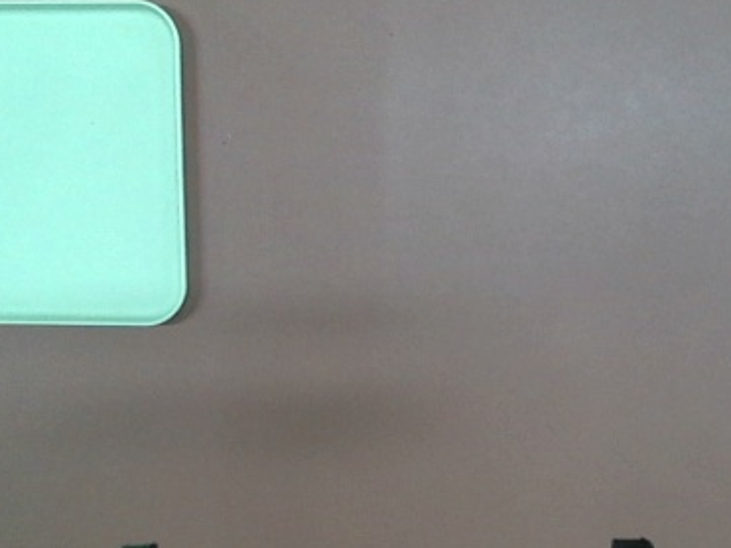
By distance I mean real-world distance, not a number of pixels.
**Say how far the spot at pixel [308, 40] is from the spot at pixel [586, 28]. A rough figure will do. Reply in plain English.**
The spot at pixel [586, 28] lies at a distance from the spot at pixel [308, 40] of about 0.22 m.

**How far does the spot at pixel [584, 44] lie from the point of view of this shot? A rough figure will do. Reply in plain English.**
The camera sees the spot at pixel [584, 44] at a depth of 0.60 m.

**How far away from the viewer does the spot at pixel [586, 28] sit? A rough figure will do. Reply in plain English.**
From where the picture was taken, the spot at pixel [586, 28] is about 0.59 m away.

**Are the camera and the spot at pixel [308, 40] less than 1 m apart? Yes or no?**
Yes

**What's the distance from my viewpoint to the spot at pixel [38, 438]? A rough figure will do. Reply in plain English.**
The depth of the spot at pixel [38, 438] is 0.69 m.

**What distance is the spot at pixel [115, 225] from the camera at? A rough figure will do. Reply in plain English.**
The spot at pixel [115, 225] has a depth from the camera of 0.66 m.

